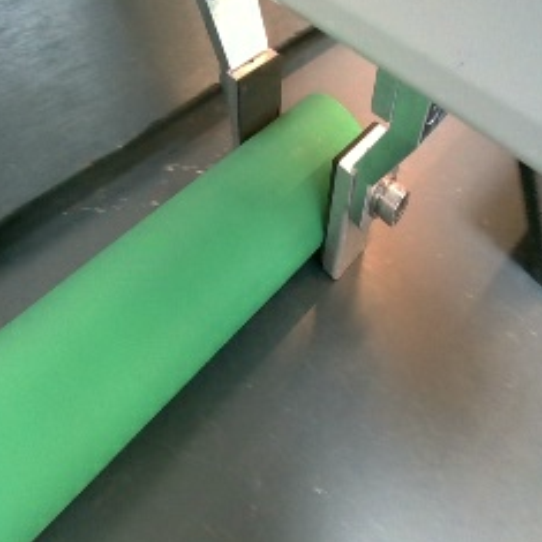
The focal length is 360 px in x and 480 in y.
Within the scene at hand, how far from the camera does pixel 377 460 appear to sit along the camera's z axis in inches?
4.19

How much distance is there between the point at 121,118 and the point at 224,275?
3.29 inches

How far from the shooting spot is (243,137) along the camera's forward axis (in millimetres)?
152

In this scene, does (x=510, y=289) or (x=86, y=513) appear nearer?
(x=86, y=513)

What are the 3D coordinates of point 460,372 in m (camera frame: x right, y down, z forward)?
(0.063, 0.026, 0.119)

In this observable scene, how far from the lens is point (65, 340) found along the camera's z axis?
10.0cm

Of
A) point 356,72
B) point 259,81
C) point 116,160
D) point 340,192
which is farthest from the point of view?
point 356,72

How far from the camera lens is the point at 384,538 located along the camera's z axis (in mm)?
96

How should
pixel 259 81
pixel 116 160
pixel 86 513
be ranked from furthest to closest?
pixel 116 160 > pixel 259 81 > pixel 86 513

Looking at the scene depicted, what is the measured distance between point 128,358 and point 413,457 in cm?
8.7

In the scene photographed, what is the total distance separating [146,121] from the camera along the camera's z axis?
0.540ft

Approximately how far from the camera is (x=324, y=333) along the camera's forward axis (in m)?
0.126

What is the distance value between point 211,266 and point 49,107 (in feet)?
0.301

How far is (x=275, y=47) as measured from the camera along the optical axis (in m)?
0.196

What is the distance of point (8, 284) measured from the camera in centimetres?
13.5

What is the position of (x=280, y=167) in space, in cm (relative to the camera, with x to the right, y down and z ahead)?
(0.3, -2.8, 13.3)

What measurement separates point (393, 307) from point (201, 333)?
0.226 feet

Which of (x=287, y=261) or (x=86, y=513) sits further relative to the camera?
(x=287, y=261)

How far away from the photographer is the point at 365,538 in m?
0.097

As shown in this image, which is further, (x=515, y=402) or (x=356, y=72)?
(x=356, y=72)

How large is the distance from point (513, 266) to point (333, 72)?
0.396 ft

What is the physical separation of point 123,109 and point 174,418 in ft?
0.348

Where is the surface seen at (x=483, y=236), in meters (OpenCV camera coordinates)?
(0.088, -0.011, 0.148)
